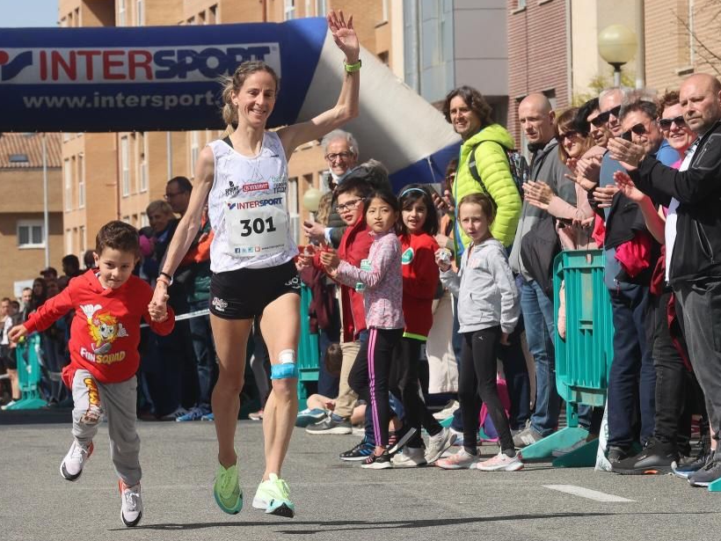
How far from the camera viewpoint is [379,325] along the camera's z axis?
1166 cm

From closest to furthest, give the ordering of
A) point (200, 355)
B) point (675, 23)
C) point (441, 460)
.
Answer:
point (441, 460) → point (200, 355) → point (675, 23)

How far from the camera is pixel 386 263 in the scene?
11.6m

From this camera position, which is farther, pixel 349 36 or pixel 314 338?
pixel 314 338

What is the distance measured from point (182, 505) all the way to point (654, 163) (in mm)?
2987

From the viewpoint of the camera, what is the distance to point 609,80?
32991mm

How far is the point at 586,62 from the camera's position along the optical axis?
3705 cm

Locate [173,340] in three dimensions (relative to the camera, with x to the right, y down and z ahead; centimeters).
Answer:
(-177, 66, 1775)

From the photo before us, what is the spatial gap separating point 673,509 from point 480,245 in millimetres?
3366

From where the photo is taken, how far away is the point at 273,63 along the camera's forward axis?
712 inches

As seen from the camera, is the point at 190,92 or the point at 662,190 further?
the point at 190,92

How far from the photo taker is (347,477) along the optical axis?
433 inches

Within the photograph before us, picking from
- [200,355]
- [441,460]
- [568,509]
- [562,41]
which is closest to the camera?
[568,509]

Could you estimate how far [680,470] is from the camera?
10.2m

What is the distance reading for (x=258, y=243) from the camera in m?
8.70

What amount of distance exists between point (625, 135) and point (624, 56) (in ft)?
47.0

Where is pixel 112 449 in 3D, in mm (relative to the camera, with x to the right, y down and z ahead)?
(-1179, 851, 8920)

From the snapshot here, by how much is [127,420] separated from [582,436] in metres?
3.74

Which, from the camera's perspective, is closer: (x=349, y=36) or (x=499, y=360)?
(x=349, y=36)

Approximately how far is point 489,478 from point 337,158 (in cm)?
412

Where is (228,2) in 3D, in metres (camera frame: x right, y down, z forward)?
(-4.41, -8.94, 62.61)

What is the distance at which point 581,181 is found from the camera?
35.9ft

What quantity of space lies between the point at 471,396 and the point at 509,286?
0.72 meters
